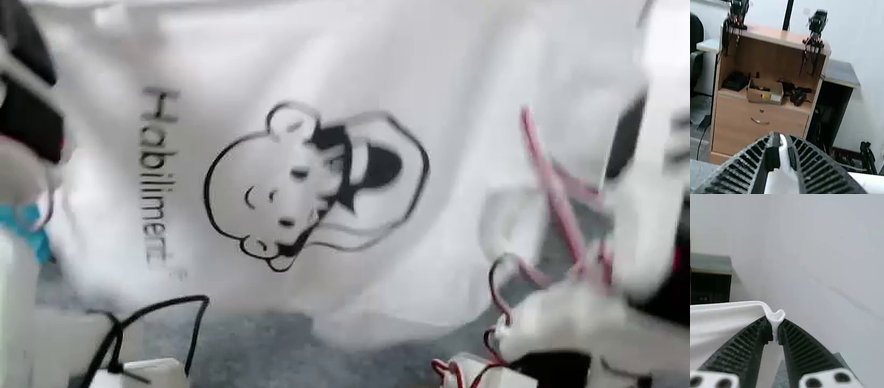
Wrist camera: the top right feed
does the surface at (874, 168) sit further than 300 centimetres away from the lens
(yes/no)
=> no
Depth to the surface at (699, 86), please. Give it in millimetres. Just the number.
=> 2137
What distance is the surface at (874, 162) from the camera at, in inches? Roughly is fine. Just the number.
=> 68
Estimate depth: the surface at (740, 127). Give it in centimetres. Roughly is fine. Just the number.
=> 132
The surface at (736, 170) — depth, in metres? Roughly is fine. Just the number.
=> 0.10
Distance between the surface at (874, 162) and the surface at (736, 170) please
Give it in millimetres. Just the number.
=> 1798
